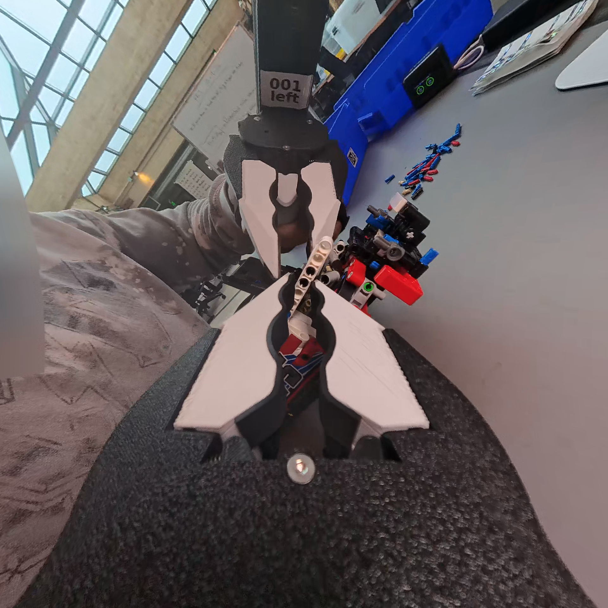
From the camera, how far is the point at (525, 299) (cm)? 16.4cm
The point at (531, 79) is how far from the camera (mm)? 294mm
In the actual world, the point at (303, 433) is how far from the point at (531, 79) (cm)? 46.5cm
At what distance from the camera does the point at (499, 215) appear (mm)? 217mm
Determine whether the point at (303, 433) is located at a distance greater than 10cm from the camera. Yes
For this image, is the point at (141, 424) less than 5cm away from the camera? No
